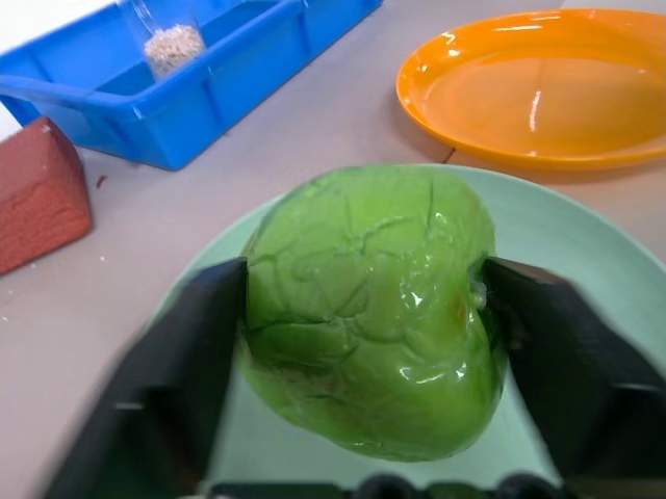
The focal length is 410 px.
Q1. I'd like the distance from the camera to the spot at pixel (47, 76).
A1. 39 centimeters

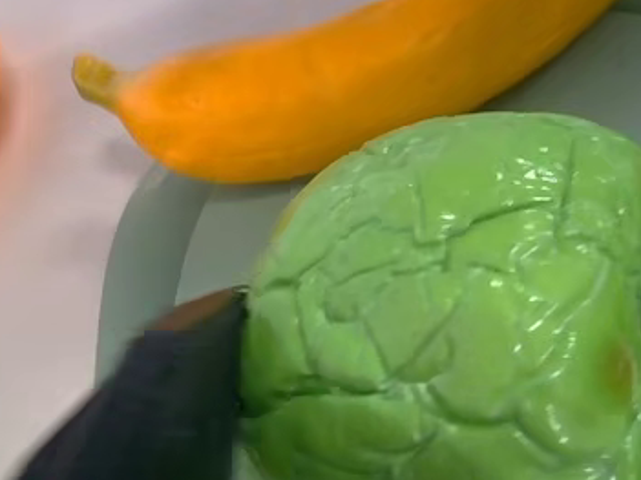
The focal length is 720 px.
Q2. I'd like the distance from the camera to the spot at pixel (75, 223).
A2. 22 centimeters

